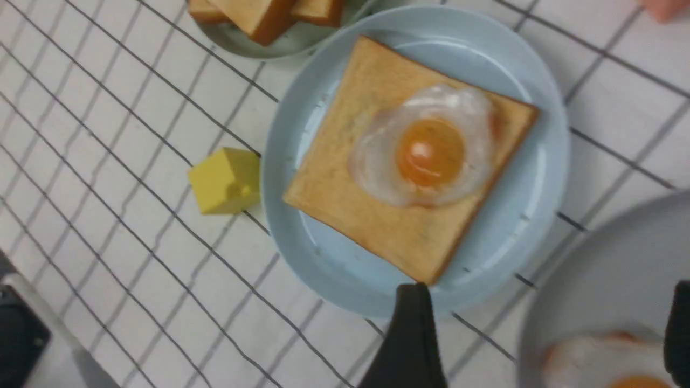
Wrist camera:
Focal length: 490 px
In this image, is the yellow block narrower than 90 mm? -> yes
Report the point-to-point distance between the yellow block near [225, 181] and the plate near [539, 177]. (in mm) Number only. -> 202
